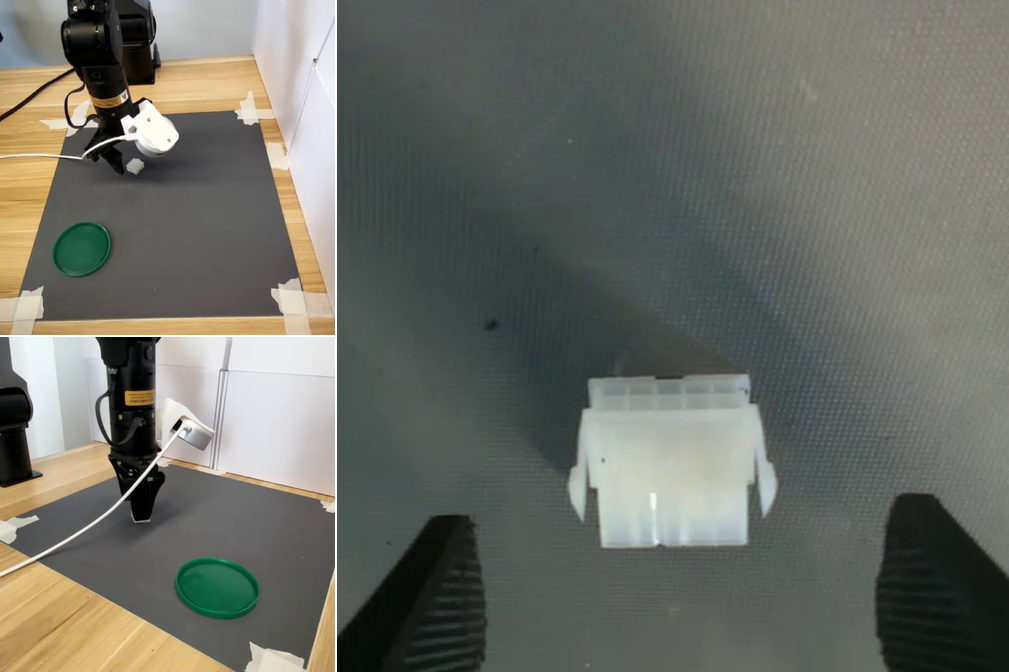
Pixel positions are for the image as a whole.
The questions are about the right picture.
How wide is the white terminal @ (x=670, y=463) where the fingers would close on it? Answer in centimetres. 2.7 cm, roughly.
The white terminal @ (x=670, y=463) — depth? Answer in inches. It's about 4.6 in away.
